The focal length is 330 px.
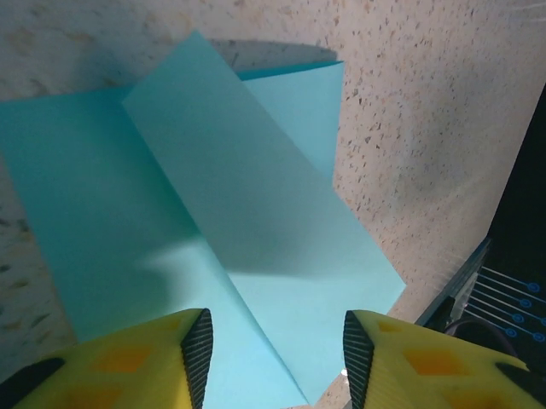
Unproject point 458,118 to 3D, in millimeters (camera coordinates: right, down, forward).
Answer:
(131, -61, 232)

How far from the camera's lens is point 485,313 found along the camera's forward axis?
0.666m

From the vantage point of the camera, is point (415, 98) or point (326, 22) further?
point (415, 98)

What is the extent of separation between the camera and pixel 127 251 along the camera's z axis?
0.263ft

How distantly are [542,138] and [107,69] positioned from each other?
26.58 inches

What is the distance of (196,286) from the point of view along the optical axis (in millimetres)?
101

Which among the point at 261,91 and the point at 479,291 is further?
the point at 479,291

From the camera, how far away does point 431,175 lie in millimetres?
230

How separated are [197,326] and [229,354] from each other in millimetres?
54

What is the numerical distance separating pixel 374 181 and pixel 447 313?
0.400 metres

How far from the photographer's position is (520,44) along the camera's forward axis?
289 mm

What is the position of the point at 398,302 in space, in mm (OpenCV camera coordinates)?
(109, 85, 287)

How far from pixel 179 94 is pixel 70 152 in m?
0.025

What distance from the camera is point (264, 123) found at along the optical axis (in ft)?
0.263

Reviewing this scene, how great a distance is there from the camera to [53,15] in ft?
0.180

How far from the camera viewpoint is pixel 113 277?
0.262 ft

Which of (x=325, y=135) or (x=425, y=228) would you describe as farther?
(x=425, y=228)
